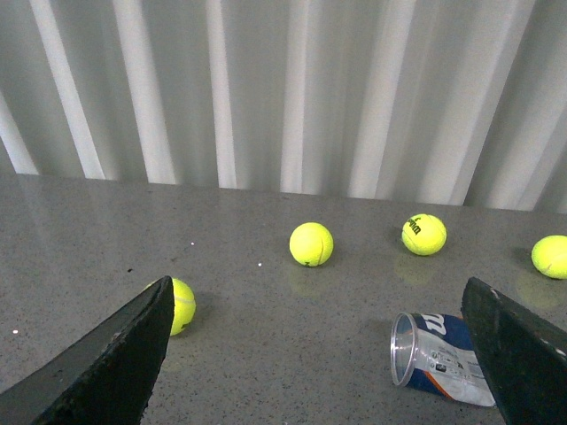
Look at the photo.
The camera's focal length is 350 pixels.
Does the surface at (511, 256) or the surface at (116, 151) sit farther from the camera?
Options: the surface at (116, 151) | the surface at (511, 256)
the surface at (116, 151)

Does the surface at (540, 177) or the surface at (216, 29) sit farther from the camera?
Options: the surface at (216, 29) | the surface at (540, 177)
the surface at (540, 177)

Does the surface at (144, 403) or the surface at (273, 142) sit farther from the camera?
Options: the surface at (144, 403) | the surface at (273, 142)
the surface at (273, 142)

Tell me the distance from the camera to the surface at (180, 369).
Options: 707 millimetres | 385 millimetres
385 millimetres

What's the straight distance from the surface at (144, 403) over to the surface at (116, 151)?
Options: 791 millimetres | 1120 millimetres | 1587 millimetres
791 millimetres

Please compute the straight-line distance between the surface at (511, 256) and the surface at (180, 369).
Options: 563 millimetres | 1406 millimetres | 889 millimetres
563 millimetres

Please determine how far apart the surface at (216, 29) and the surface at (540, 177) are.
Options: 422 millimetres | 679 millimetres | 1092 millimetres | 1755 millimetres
679 millimetres

